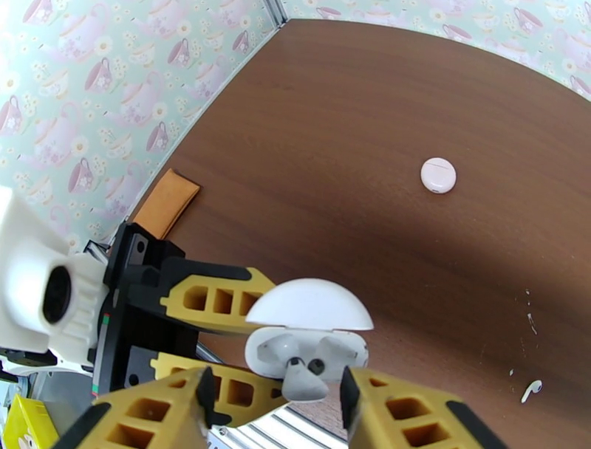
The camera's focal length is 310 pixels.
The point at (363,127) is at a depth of 44.8 centimeters.
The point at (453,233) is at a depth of 33.8 centimeters.
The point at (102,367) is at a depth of 10.9 centimeters.
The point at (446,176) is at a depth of 35.2 centimeters.
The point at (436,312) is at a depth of 30.9 centimeters.
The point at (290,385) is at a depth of 9.9 centimeters.
